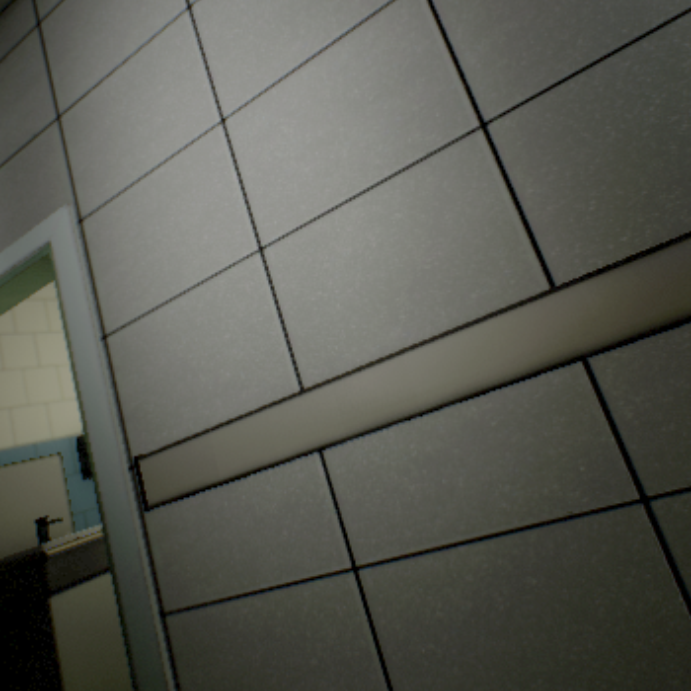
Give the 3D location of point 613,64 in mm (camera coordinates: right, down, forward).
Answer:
(649, -680, 1419)

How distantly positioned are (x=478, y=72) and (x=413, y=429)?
0.98m

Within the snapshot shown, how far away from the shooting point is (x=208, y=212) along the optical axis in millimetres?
2142

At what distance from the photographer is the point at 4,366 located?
430 centimetres

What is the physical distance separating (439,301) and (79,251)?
5.03ft

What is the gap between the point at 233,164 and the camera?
6.80 feet

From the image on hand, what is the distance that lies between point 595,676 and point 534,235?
3.34 feet

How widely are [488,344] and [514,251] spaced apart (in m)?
0.24

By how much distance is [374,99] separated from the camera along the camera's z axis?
177cm

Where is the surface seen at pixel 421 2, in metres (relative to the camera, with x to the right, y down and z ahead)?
(0.22, -0.98, 1.67)

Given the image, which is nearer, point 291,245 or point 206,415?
point 291,245

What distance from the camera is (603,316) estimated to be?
1.44 m

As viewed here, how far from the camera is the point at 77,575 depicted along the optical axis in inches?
145

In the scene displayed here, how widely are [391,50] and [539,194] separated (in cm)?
63

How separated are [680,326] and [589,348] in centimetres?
20

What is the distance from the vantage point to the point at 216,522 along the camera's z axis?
2.18 metres

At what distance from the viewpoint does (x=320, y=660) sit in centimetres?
198

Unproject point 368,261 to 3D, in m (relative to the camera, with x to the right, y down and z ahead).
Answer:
(0.07, -0.25, 1.82)

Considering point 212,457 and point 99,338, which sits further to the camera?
point 99,338

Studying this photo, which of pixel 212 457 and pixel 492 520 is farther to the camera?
pixel 212 457

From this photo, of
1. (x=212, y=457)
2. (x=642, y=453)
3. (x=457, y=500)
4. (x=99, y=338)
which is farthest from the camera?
(x=99, y=338)

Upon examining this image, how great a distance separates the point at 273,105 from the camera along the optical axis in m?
1.97

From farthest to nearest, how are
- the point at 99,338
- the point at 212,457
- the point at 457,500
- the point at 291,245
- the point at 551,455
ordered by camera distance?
the point at 99,338 → the point at 212,457 → the point at 291,245 → the point at 457,500 → the point at 551,455
